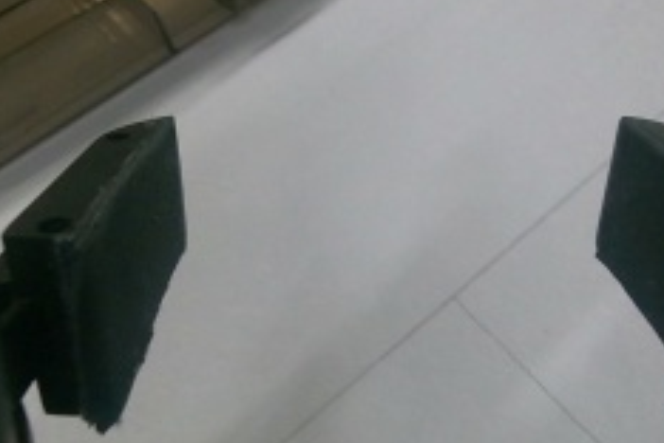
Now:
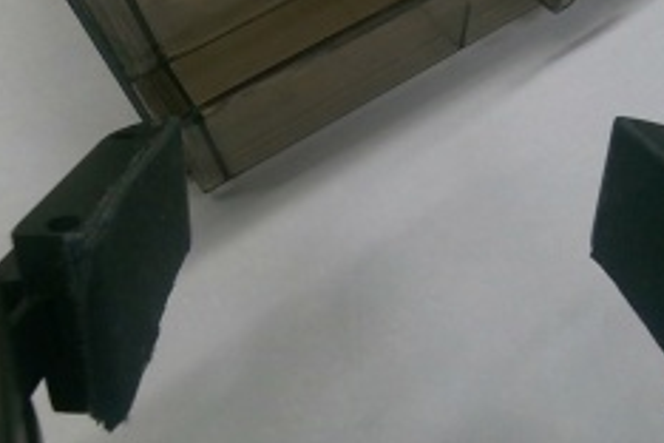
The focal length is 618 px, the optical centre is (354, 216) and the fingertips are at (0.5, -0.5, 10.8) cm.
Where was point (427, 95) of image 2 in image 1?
[149, 95]
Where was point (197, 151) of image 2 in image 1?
out of view
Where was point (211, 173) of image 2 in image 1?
out of view
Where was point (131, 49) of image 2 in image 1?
out of view
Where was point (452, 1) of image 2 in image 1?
[144, 15]
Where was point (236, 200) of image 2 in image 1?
out of view
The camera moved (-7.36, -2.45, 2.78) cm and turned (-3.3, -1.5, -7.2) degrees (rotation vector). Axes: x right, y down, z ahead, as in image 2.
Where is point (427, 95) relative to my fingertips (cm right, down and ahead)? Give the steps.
Match in image 1: (149, 95)
Lens distortion: small
With the camera's turn undone = (149, 95) rotated by (3.3, 1.5, 7.2) degrees = (183, 35)
Disparity in x = 183 - 427 = -244 px
Pixels from centre = 183 - 354 = -171 px
Depth = (focal length * move right - pixels from centre * move ahead) / disparity = (618 * (-7.36) - (-171) * 2.78) / (-244) = (-4548.48 - (-475.38)) / (-244) = -4073.1 / (-244) = 16.7 cm
Right of the camera = (x - centre x) * depth / focal length = (427 - 354) * 16.7 / 618 = 2.0 cm
Down from the camera = (y - centre y) * depth / focal length = (95 - 216) * 16.7 / 618 = -3.3 cm
Offset = (right, down, depth) - fingertips = (2.0, -3.3, 16.7) - (0.5, -0.5, 10.8) = (1.5, -2.8, 5.9) cm
Would the fingertips close on that exact spot? no
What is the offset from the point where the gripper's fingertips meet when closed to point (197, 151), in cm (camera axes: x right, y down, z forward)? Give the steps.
Match in image 1: out of view, so can't triangulate
Depth: about 14.2 cm
Right of the camera = (x - centre x) * depth / focal length = (197 - 354) * 14.2 / 618 = -3.6 cm
Down from the camera = (y - centre y) * depth / focal length = (151 - 216) * 14.2 / 618 = -1.5 cm
Offset = (right, down, depth) - fingertips = (-3.6, -1.5, 14.2) - (0.5, -0.5, 10.8) = (-4.1, -1.0, 3.4) cm
Would the fingertips close on that exact spot? no
